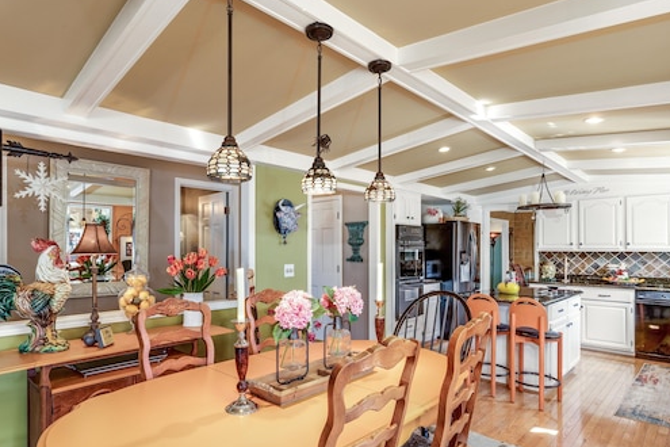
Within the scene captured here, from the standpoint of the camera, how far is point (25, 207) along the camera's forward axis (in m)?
3.21

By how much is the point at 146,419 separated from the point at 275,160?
2765 mm

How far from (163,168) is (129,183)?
0.48m

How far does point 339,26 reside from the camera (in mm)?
2016

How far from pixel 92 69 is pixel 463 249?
16.7 ft

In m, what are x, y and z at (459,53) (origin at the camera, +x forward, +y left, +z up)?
(2.21, -0.63, 0.86)

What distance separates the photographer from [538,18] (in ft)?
6.54

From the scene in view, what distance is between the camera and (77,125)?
2601 millimetres

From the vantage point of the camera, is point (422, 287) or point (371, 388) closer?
point (371, 388)

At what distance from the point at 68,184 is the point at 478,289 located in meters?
5.65

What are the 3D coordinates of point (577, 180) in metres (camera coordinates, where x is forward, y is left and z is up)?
(5.80, -3.26, 0.56)

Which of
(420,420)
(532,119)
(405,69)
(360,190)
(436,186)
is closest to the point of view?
(420,420)

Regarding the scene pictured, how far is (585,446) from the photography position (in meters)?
2.86

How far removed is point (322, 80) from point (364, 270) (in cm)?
303

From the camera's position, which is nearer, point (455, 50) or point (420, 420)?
point (420, 420)

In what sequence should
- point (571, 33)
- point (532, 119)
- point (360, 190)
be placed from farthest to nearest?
1. point (360, 190)
2. point (532, 119)
3. point (571, 33)

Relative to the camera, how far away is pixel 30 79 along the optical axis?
7.50ft

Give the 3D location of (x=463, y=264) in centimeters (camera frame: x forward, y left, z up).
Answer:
(601, -183, -60)

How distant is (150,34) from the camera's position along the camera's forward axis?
6.16 ft

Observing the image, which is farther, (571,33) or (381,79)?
(381,79)

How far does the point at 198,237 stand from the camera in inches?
188

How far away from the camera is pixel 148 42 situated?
6.33ft

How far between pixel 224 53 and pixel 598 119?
304 centimetres
